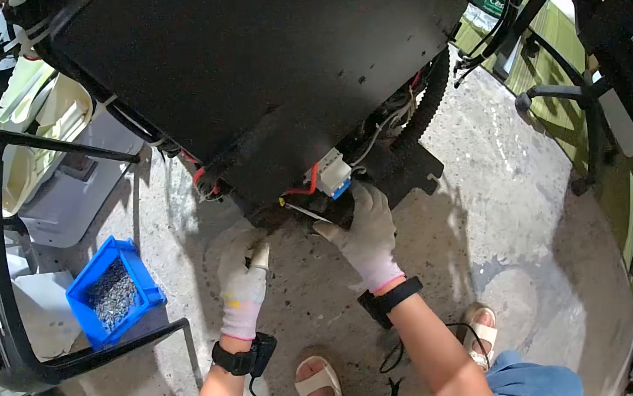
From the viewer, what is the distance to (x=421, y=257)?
576 mm

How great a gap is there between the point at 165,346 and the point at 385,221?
23.92 inches

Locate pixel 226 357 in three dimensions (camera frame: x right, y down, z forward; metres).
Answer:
(-0.112, 0.203, 0.285)

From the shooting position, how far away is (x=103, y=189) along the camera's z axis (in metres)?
0.600

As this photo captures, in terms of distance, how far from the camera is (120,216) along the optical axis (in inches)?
23.21

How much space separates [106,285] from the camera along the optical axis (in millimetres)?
540

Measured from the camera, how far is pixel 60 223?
1.788 ft

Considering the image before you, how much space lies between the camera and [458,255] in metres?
0.568

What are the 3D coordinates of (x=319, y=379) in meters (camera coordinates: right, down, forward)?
(0.011, 0.366, 0.454)

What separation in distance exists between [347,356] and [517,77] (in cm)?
98.3

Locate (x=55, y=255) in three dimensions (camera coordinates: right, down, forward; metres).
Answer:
(-0.844, 0.182, 0.541)

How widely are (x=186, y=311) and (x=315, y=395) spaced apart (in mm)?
357

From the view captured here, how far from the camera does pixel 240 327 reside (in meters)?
0.299

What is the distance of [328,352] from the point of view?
53.4cm

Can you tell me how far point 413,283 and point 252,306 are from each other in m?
0.217

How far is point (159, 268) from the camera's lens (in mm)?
566

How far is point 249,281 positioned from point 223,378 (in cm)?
13.9
